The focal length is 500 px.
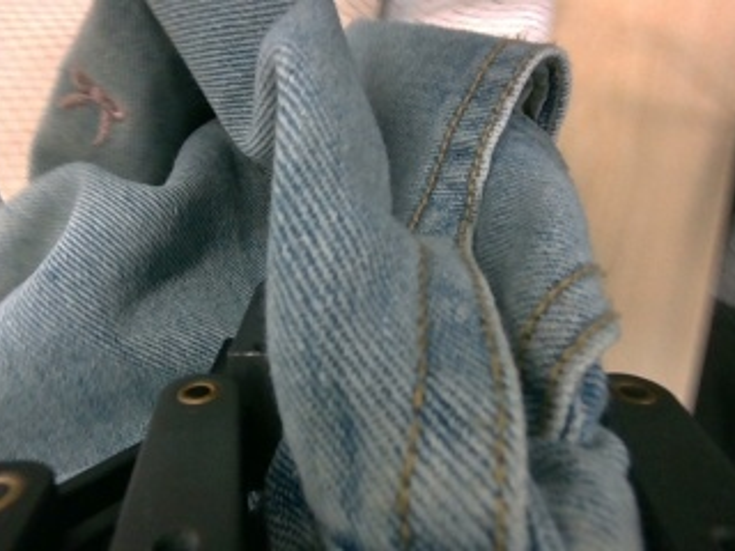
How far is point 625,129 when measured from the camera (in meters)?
0.22

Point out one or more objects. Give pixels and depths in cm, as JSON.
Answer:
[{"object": "denim", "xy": [375, 285], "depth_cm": 6.4}]

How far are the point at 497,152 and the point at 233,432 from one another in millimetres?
62

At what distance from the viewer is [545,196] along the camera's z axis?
0.08 meters

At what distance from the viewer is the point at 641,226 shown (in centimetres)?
20.1

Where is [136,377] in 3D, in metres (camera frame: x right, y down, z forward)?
(-0.046, 0.021, 0.098)

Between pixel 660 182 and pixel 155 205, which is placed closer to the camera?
pixel 155 205

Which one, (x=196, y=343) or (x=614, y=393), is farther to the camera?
(x=196, y=343)

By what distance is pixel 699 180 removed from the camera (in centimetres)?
21.1

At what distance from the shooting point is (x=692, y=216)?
0.20 metres

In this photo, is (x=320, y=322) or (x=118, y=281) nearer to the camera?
(x=320, y=322)

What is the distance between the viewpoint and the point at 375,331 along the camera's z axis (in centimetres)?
6.1

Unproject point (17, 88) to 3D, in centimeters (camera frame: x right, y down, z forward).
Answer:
(-14.8, -7.9, 20.2)

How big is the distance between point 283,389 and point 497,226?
1.67 inches

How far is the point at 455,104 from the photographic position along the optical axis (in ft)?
0.29

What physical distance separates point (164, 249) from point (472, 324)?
0.08m

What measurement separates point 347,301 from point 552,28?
226 mm

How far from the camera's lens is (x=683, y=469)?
0.204 ft
